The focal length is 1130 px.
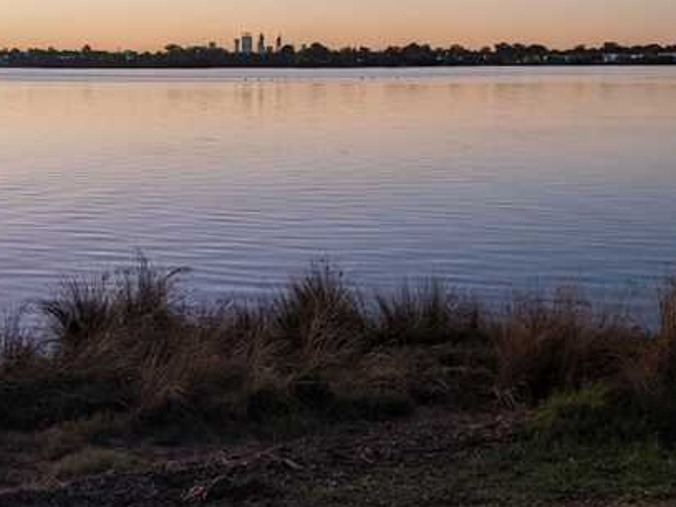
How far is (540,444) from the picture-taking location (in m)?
8.83

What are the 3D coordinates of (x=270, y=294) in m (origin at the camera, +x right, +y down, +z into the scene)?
(-0.98, 0.59, 16.41)

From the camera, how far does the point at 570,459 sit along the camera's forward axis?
8493mm

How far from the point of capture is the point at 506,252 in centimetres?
2030

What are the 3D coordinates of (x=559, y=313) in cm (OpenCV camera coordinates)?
(223, 61, 1182)

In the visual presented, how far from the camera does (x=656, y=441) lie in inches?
348

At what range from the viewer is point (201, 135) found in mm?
46701

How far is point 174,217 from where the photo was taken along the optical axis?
23.8 m

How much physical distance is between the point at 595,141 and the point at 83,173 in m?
19.7

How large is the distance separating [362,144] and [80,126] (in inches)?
612

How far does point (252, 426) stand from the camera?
9686 mm

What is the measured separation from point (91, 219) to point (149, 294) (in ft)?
35.6

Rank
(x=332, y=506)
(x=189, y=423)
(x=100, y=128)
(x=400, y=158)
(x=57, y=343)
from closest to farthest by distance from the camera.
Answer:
(x=332, y=506) → (x=189, y=423) → (x=57, y=343) → (x=400, y=158) → (x=100, y=128)

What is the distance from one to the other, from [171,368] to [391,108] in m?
55.9

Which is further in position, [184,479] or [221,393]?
[221,393]

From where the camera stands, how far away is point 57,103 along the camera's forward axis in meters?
72.1

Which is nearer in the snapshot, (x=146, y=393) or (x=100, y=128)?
(x=146, y=393)

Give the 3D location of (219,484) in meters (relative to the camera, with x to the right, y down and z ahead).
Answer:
(-0.81, 1.58, 7.73)

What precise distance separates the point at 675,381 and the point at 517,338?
1533 millimetres

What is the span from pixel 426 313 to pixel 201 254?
23.7 ft

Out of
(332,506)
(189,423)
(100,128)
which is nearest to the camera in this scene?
(332,506)

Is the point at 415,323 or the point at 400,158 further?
the point at 400,158

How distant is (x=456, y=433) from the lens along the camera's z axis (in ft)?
30.4
